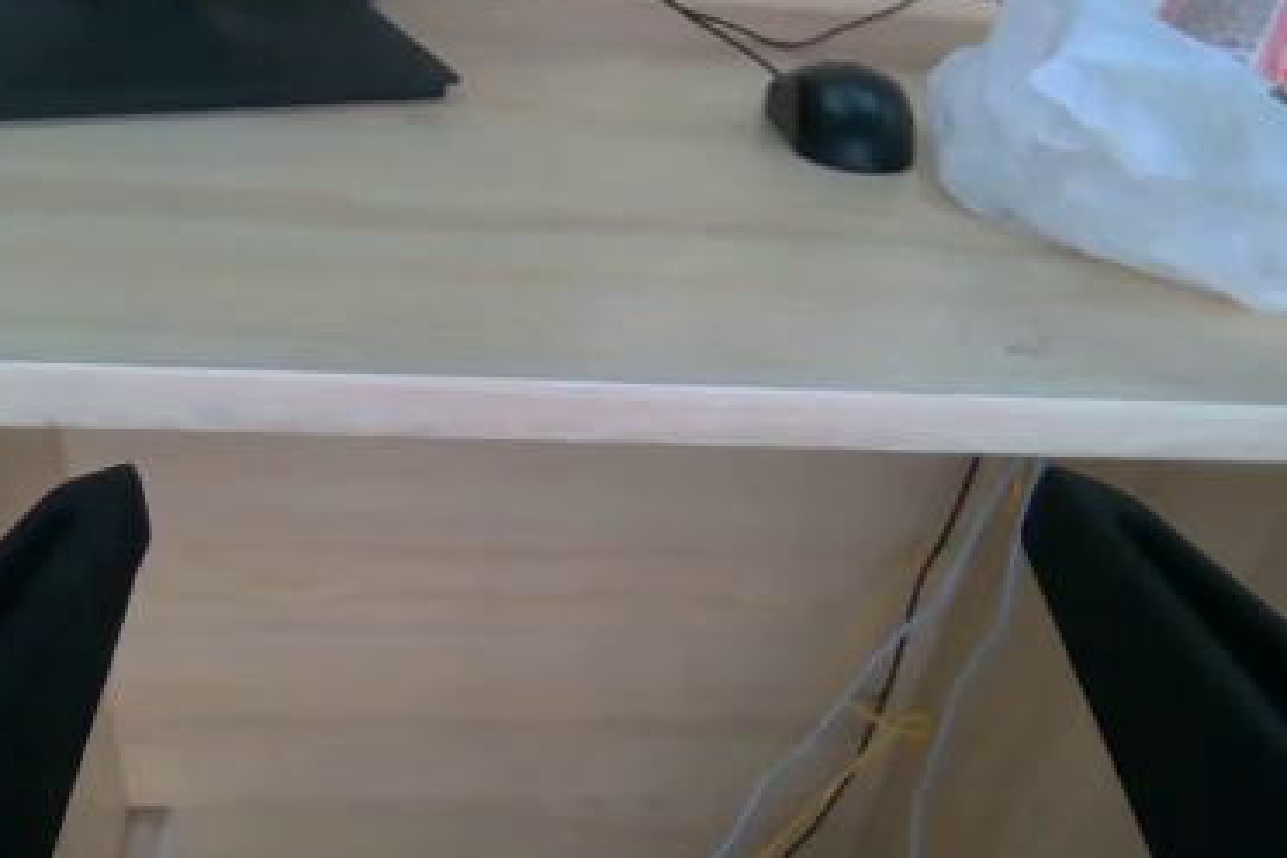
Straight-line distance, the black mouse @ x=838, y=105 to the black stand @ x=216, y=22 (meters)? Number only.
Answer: 0.275
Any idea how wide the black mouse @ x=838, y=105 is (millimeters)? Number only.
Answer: 60
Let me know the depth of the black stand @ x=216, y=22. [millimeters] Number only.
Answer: 502
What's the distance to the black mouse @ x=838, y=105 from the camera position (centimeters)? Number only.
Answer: 46.5
